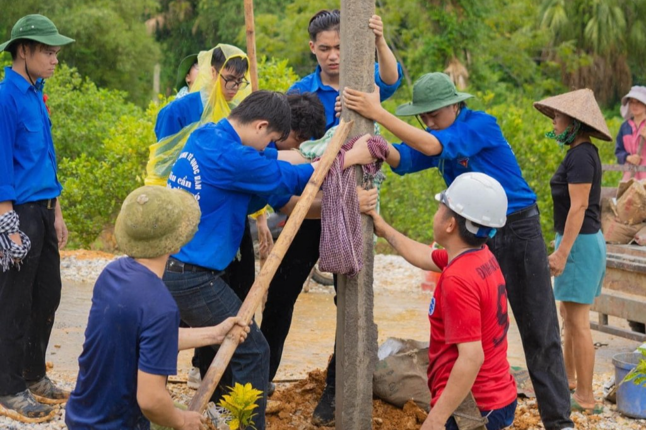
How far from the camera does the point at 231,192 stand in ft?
13.2

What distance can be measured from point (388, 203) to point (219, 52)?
8.42m

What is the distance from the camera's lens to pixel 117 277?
2.99m

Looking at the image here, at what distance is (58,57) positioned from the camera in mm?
23516

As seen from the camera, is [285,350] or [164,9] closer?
[285,350]

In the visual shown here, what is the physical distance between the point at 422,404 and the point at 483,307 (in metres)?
1.72

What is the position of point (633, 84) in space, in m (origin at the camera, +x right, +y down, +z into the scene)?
(10.39, -4.39, 28.42)

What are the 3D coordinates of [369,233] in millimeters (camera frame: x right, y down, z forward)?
(240, 95, 4340)

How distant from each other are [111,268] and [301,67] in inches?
891

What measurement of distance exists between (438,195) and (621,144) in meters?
7.96

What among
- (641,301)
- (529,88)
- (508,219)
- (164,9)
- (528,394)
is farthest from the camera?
(164,9)

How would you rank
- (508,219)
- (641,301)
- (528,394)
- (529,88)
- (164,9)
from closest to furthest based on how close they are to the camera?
(508,219) < (528,394) < (641,301) < (529,88) < (164,9)

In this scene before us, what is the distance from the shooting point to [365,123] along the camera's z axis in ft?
14.0

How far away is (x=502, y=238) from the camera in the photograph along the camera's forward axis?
4664 mm

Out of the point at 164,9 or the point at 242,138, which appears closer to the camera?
the point at 242,138

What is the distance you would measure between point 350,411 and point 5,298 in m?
2.06

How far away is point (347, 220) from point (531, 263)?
117 cm

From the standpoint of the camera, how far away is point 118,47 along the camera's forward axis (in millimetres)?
24469

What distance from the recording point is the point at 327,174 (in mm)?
4102

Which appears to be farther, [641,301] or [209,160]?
[641,301]

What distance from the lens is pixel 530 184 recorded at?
42.3 ft

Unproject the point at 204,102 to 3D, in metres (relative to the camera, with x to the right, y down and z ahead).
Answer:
(-0.77, -0.73, 5.50)

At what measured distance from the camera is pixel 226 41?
30.8 meters
